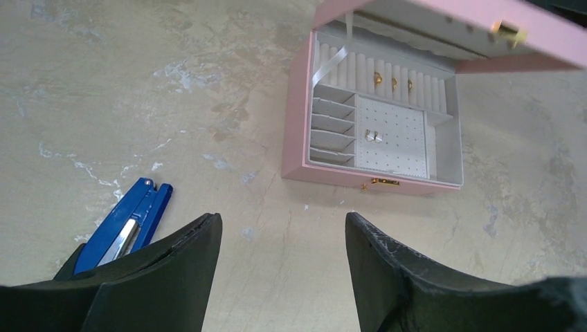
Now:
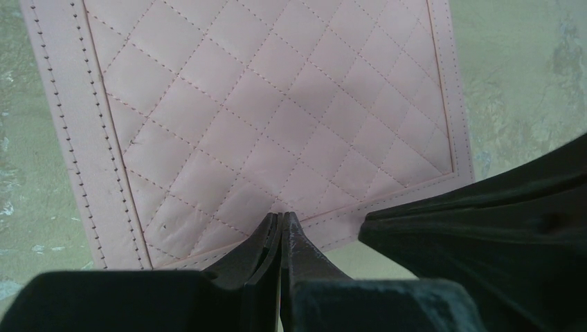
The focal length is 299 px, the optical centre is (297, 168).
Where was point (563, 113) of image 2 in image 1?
[557, 204]
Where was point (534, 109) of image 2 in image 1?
[534, 192]
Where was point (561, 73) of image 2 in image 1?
[555, 175]
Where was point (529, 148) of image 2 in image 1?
[529, 218]
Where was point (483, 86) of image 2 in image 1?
[495, 162]
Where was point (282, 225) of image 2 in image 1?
on the gripper
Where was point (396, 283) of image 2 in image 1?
on the gripper
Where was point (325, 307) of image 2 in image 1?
on the gripper
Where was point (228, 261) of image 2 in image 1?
on the gripper
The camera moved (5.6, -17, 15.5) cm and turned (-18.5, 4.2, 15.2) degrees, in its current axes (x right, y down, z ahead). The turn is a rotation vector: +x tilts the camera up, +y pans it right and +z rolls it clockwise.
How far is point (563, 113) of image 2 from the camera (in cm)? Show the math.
Match in image 1: (557, 204)
Lens distortion: small
Corrected for the turn = (557, 204) rotated by (18.5, -4.2, -15.2) degrees = (520, 41)
Disparity in y = 41 − 113 = -72 px
Pixels from centre = 41 − 168 = -127 px
Depth = (focal length × move down − pixels from centre × move ahead) / disparity = (299 × (-17) − (-127) × 15.5) / (-72) = (-5083 − (-1968.5)) / (-72) = -3114.5 / (-72) = 43.3 cm
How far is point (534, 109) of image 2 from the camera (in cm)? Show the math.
Match in image 1: (534, 192)
Lens distortion: small
Corrected for the turn = (534, 192) rotated by (18.5, -4.2, -15.2) degrees = (498, 35)
Disparity in y = 35 − 109 = -74 px
Pixels from centre = 35 − 168 = -133 px
Depth = (focal length × move down − pixels from centre × move ahead) / disparity = (299 × (-17) − (-133) × 15.5) / (-74) = (-5083 − (-2061.5)) / (-74) = -3021.5 / (-74) = 40.8 cm
